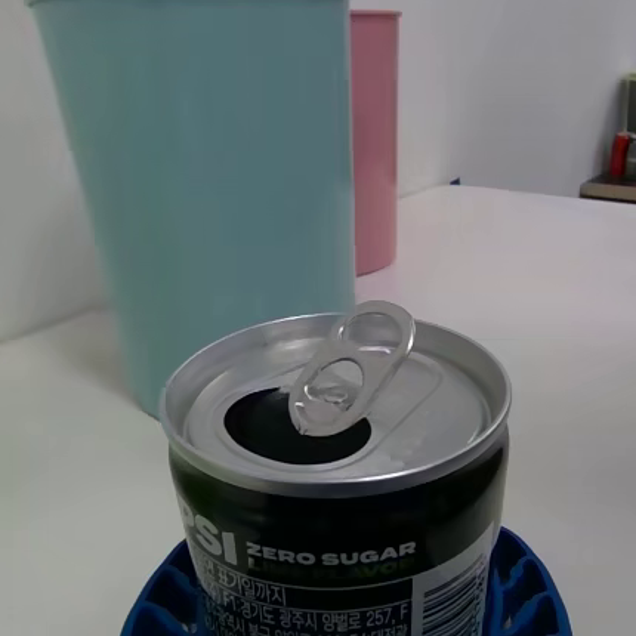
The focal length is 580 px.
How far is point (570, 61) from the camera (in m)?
1.18
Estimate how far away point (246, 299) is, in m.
0.30
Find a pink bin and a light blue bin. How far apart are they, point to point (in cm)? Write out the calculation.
Pink bin: pixel (377, 133), depth ≈ 51.0 cm
Light blue bin: pixel (207, 163), depth ≈ 26.6 cm
Offset in the image plane ≈ 13.5 cm
Depth offset = 51.0 − 26.6 = 24.4 cm
Total distance = √(offset in the image plane² + depth offset²) = √(13.5² + 24.4²) = 27.9 cm
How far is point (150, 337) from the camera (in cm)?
32.0
